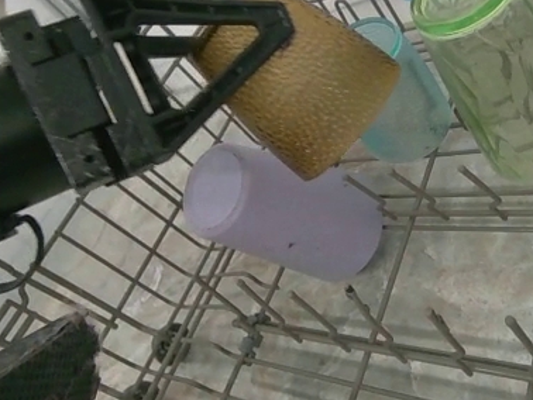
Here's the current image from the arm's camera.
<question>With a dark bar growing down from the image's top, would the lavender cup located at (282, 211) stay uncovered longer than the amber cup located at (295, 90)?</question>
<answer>Yes</answer>
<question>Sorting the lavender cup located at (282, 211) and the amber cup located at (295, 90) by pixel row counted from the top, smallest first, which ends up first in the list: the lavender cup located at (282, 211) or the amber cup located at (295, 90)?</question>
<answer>The amber cup</answer>
